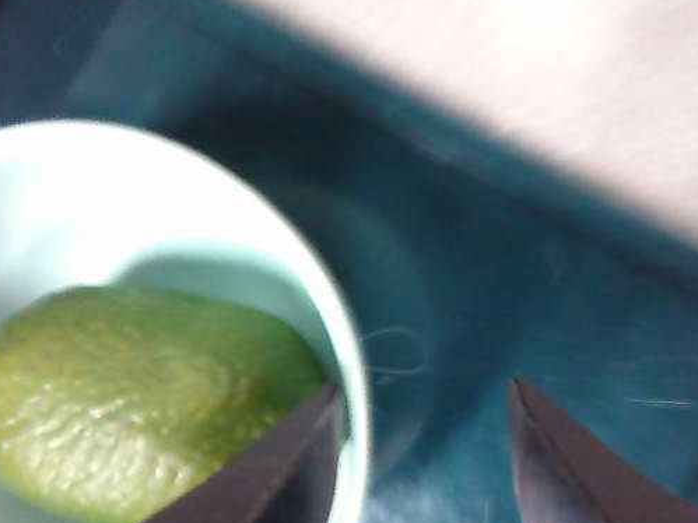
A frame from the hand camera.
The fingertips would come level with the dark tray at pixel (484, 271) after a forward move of 5.5 cm.
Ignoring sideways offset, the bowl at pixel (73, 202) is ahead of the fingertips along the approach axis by 4.2 cm.
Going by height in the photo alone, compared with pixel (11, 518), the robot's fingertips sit higher.
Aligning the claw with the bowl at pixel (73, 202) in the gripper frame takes 8.5 cm left and 2.8 cm up.
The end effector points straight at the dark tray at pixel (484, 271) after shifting 1.6 cm right and 0.4 cm up.
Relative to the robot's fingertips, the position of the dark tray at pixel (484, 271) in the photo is higher.
